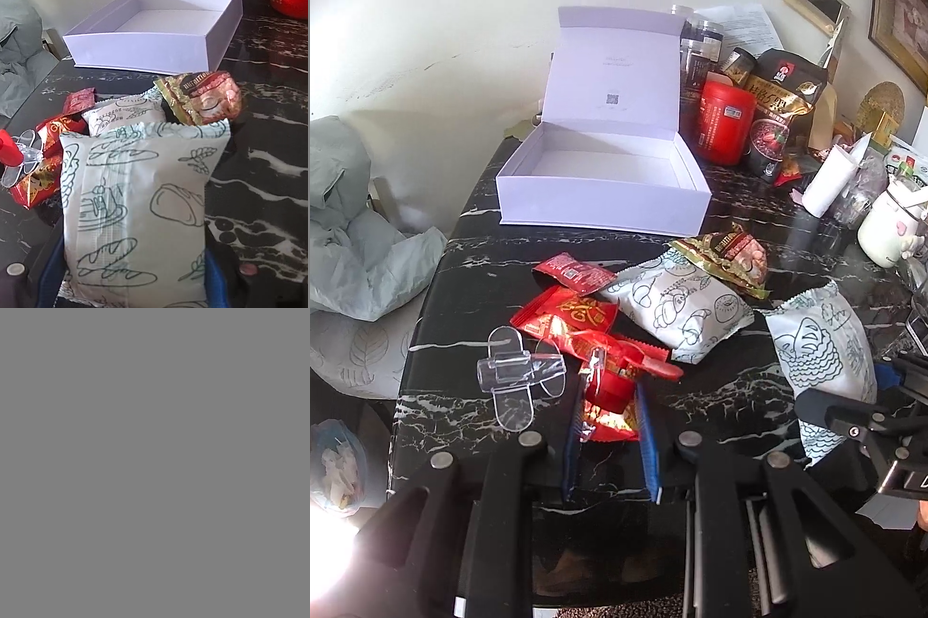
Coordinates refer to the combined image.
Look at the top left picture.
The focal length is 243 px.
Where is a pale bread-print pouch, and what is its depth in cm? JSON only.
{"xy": [137, 201], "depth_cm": 8.8}
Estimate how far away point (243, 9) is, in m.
0.365
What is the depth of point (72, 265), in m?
0.088
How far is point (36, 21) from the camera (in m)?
0.775
